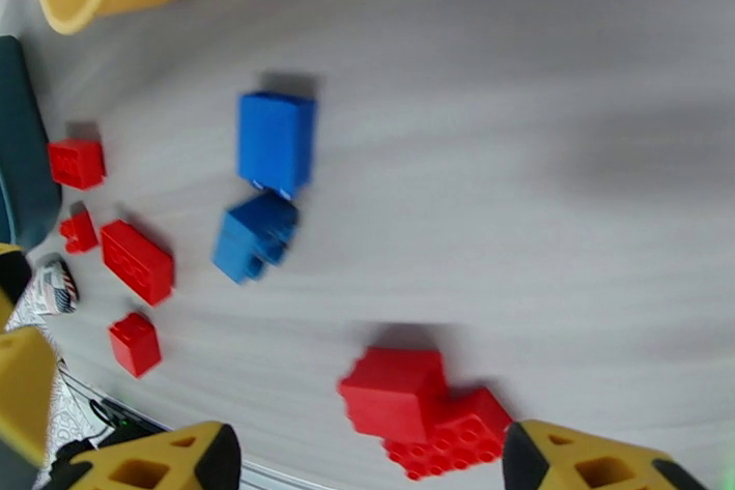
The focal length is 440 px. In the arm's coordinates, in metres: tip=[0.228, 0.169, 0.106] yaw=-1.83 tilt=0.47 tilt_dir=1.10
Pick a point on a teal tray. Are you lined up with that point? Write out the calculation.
Teal tray: pixel (20, 197)
Going straight down, the gripper lands at: (490, 275)
Gap right in the picture ≈ -0.358 m
Gap up in the picture ≈ 0.012 m
Picture right, in the arm's axes = (cos(yaw), sin(yaw)) = (cos(-1.83), sin(-1.83)) = (-0.256, -0.967)
Picture up, in the arm's axes = (-sin(yaw), cos(yaw)) = (0.967, -0.256)
Move = gap right * picture right + gap up * picture up = -0.358 * (-0.256, -0.967) + 0.012 * (0.967, -0.256) = (0.103, 0.343) m
Goal = tip + move = (0.228, 0.169) + (0.103, 0.343) = (0.331, 0.512) m
Distance to move = sqrt(0.103^2 + 0.343^2) = 0.358 m
Lined up (within 0.02 m)? 0.358 >= 0.02, so no
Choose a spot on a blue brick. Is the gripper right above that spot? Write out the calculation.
Blue brick: pixel (276, 124)
Going straight down, the gripper lands at: (490, 275)
Gap right in the picture ≈ -0.085 m
Gap up in the picture ≈ 0.057 m
Picture right, in the arm's axes = (cos(yaw), sin(yaw)) = (cos(-1.83), sin(-1.83)) = (-0.256, -0.967)
Picture up, in the arm's axes = (-sin(yaw), cos(yaw)) = (0.967, -0.256)
Move = gap right * picture right + gap up * picture up = -0.085 * (-0.256, -0.967) + 0.057 * (0.967, -0.256) = (0.077, 0.068) m
Goal = tip + move = (0.228, 0.169) + (0.077, 0.068) = (0.305, 0.237) m
Distance to move = sqrt(0.077^2 + 0.068^2) = 0.103 m
Lined up (within 0.02 m)? 0.103 >= 0.02, so no
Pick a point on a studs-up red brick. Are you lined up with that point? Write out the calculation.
Studs-up red brick: pixel (135, 343)
Going straight down, the gripper lands at: (490, 275)
Gap right in the picture ≈ -0.247 m
Gap up in the picture ≈ -0.105 m
Picture right, in the arm's axes = (cos(yaw), sin(yaw)) = (cos(-1.83), sin(-1.83)) = (-0.256, -0.967)
Picture up, in the arm's axes = (-sin(yaw), cos(yaw)) = (0.967, -0.256)
Move = gap right * picture right + gap up * picture up = -0.247 * (-0.256, -0.967) + (-0.105) * (0.967, -0.256) = (-0.038, 0.266) m
Goal = tip + move = (0.228, 0.169) + (-0.038, 0.266) = (0.190, 0.435) m
Distance to move = sqrt((-0.038)^2 + 0.266^2) = 0.269 m
Lined up (within 0.02 m)? 0.269 >= 0.02, so no
